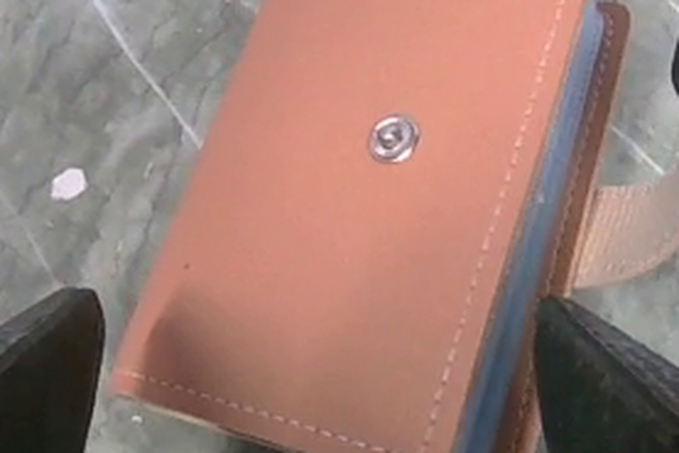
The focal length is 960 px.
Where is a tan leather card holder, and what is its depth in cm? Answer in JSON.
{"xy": [378, 189], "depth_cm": 15.9}
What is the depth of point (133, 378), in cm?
16.6
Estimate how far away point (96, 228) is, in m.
0.20
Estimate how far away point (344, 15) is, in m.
0.18
